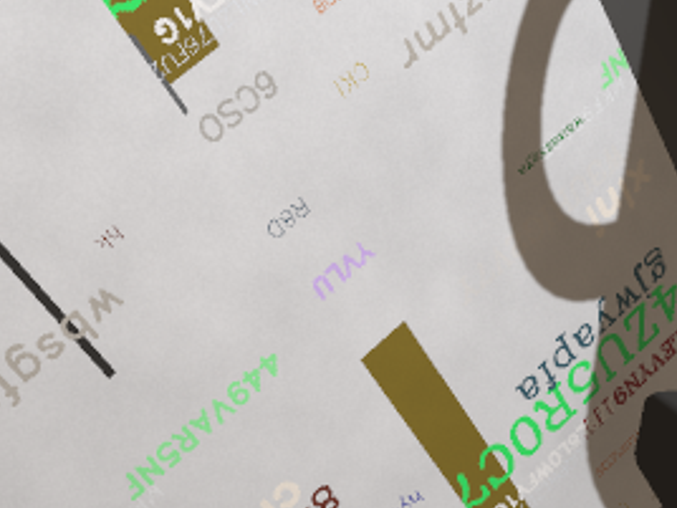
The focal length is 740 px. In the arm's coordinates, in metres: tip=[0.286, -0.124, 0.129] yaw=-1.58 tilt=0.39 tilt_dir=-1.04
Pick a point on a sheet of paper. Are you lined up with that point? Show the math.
Sheet of paper: at (147, 228)
Where the gripper would land: (156, 323)
Gap right in the picture ≈ 0.000 m
Gap up in the picture ≈ 0.021 m
Picture right, in the arm's axes = (cos(yaw), sin(yaw)) = (cos(-1.58), sin(-1.58)) = (-0.009, -1.000)
Picture up, in the arm's axes = (-sin(yaw), cos(yaw)) = (1.000, -0.009)
Move = gap right * picture right + gap up * picture up = 0.000 * (-0.009, -1.000) + 0.021 * (1.000, -0.009) = (0.021, 0.000) m
Target = tip + move = (0.286, -0.124) + (0.021, 0.000) = (0.307, -0.124) m
Length of the move = sqrt(0.021^2 + 0.000^2) = 0.021 m
Lined up (within 0.02 m)? 0.021 >= 0.02, so no
